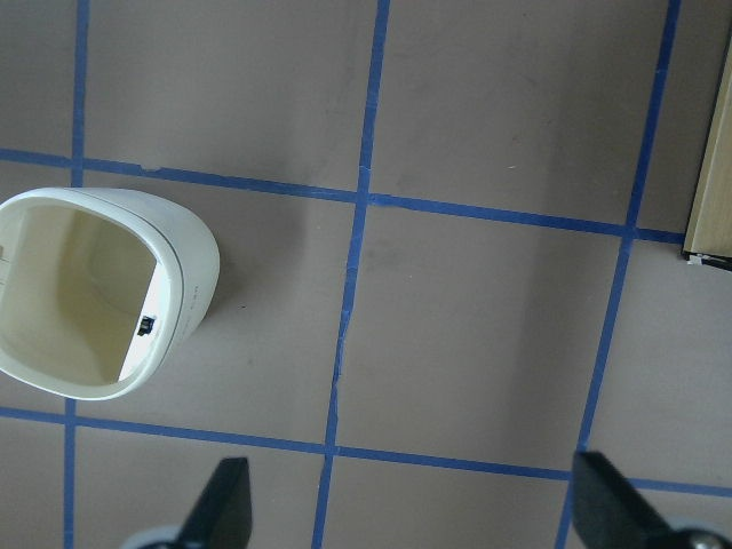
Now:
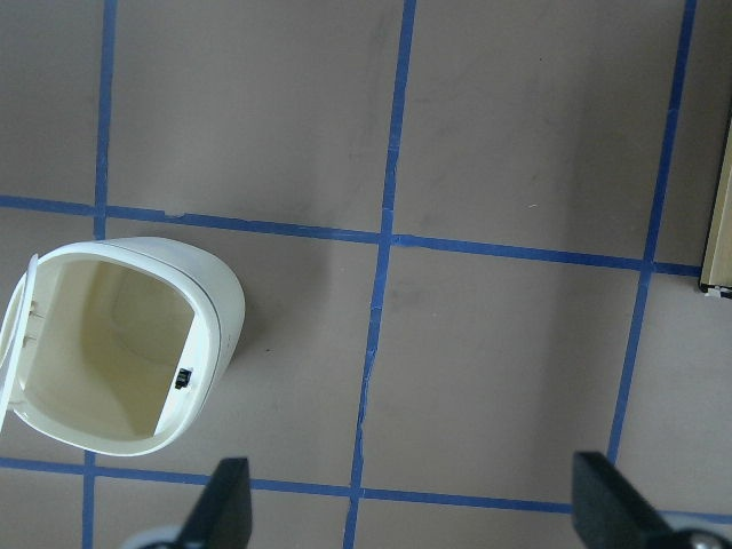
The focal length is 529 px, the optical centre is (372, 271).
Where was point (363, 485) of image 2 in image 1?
[337, 443]
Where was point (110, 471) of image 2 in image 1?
[90, 421]
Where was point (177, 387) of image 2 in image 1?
[140, 333]
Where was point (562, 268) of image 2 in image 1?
[541, 231]
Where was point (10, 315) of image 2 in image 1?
out of view
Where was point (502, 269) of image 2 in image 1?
[480, 231]
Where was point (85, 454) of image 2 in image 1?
[65, 403]
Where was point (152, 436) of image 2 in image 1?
[117, 381]
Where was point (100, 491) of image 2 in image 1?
[80, 441]
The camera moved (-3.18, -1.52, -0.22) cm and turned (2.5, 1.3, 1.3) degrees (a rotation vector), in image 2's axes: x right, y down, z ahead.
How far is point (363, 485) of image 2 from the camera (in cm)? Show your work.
In image 1: (337, 443)
Lens distortion: small
Corrected for the turn = (337, 443) rotated by (-2.5, -1.3, -1.3) degrees = (329, 470)
Shift in x = 329 − 363 = -34 px
Pixels from centre = 329 − 372 = -43 px
Depth = (focal length × move right − pixels from centre × move ahead) / shift = (529 × (-3.18) − (-43) × (-0.22)) / (-34) = (-1682.22 − 9.46) / (-34) = -1691.68 / (-34) = 49.8 cm
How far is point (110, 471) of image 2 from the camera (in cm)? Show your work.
In image 1: (90, 421)
Lens distortion: small
Corrected for the turn = (90, 421) rotated by (-2.5, -1.3, -1.3) degrees = (74, 455)
Shift in x = 74 − 110 = -36 px
Pixels from centre = 74 − 372 = -298 px
Depth = (focal length × move right − pixels from centre × move ahead) / shift = (529 × (-3.18) − (-298) × (-0.22)) / (-36) = (-1682.22 − 65.56) / (-36) = -1747.78 / (-36) = 48.5 cm
